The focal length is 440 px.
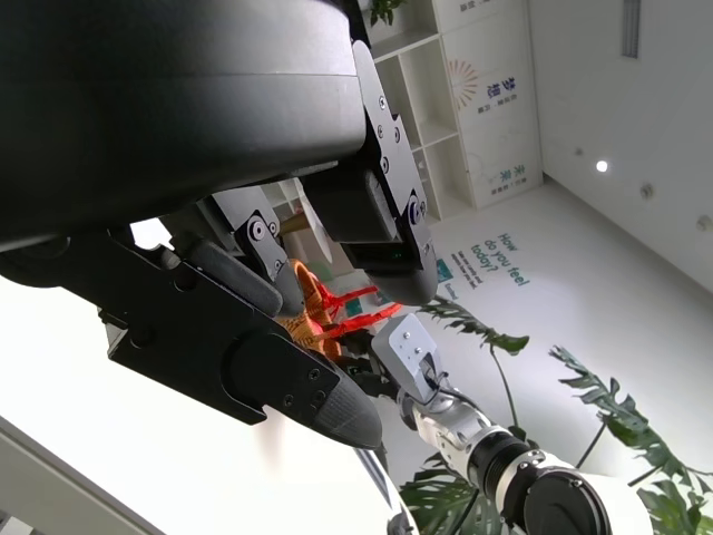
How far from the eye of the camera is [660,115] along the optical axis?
2.50m

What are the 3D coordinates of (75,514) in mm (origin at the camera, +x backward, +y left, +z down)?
(-235, 154, 133)

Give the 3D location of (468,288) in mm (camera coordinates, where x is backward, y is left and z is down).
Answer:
(-3565, -854, 166)

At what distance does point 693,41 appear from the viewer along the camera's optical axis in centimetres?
211.8

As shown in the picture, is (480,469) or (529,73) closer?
(480,469)

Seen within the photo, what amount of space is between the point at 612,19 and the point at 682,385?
2.13m

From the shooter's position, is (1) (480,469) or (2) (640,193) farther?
(2) (640,193)

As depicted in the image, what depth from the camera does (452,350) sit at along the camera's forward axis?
317.6 cm

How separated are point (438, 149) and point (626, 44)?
5.890ft

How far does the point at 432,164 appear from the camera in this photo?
418.2 centimetres

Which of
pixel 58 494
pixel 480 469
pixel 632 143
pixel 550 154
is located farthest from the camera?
pixel 550 154

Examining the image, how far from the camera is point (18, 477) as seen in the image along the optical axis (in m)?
0.22

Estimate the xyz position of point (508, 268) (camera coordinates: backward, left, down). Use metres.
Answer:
(-3.557, -1.177, 0.004)

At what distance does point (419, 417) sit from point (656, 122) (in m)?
2.83

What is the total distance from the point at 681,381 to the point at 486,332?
4.227 feet

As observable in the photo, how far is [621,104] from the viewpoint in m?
2.79

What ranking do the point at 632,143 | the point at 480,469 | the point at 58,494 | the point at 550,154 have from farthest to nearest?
the point at 550,154 → the point at 632,143 → the point at 480,469 → the point at 58,494

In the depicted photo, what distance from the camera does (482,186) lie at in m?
4.17

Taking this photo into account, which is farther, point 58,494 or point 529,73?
point 529,73

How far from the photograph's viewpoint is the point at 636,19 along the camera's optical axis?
7.843 feet

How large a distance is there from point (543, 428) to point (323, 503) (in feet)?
7.52

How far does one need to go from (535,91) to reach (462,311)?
2497 mm

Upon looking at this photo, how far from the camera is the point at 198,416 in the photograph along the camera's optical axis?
1.241 ft
